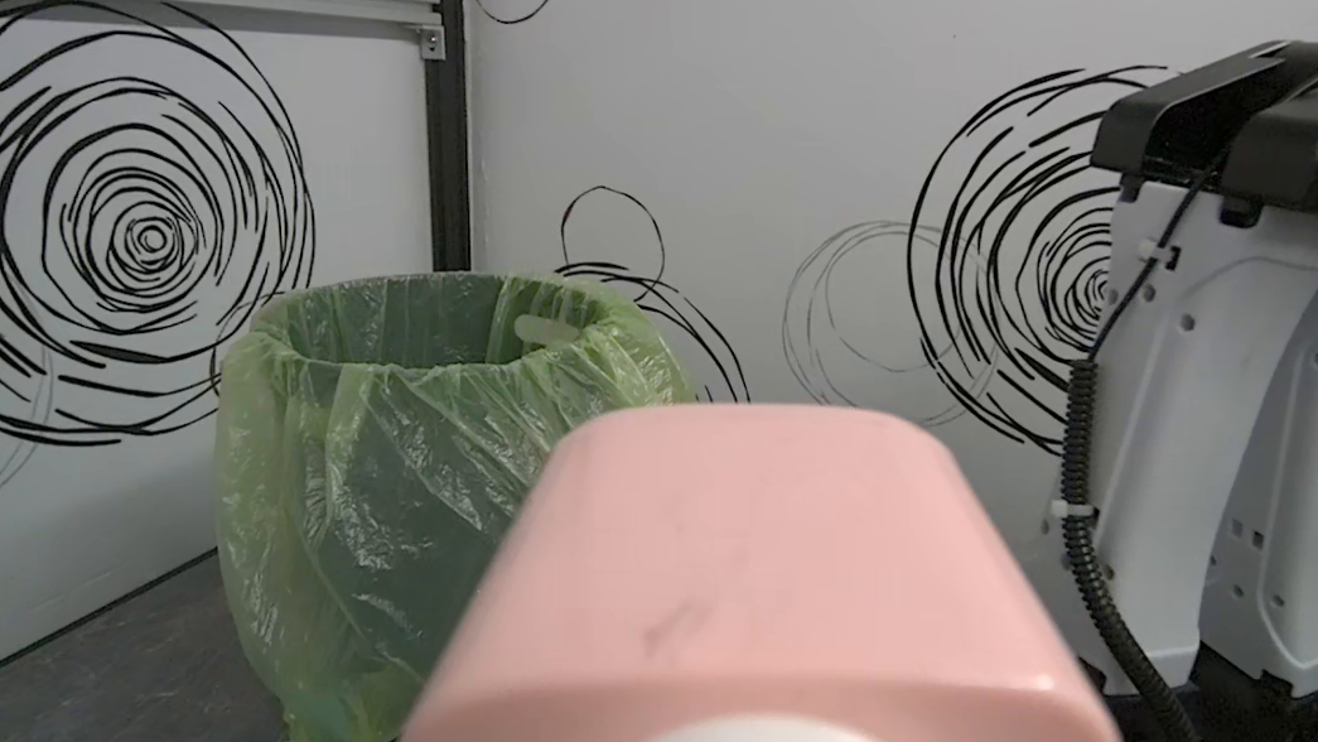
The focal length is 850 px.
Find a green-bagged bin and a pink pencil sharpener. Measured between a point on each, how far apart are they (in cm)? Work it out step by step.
Green-bagged bin: at (386, 519), depth ≈ 37.8 cm
Pink pencil sharpener: at (751, 649), depth ≈ 6.7 cm
Offset across the image ≈ 16.8 cm
Depth offset = 37.8 − 6.7 = 31.1 cm
Straight-line distance = √(offset across the image² + depth offset²) = √(16.8² + 31.1²) = 35.3 cm
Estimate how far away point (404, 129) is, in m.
0.865
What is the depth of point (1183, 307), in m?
0.302
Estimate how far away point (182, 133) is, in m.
0.657
